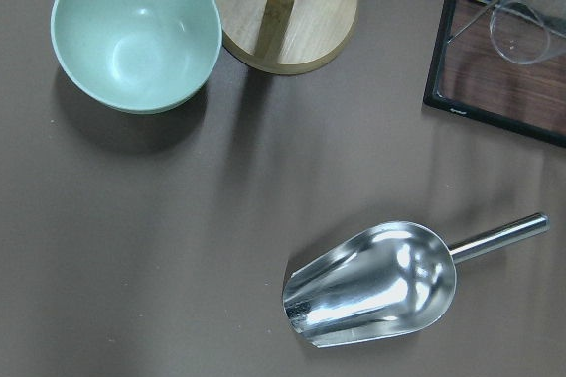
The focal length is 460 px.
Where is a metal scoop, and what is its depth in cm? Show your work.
Location: (383, 285)
Endpoints: (406, 222), (430, 323)
Size in pixels = sqrt((430 - 406)**2 + (323 - 222)**2) = 104 px
Actual size ~ 9.1 cm
Depth = focal length * actual size / size in pixels = 460 * 9.1 / 104 = 40.2 cm
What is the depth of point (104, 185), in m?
0.406
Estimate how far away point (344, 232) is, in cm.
43.2
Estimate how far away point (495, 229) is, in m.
0.412
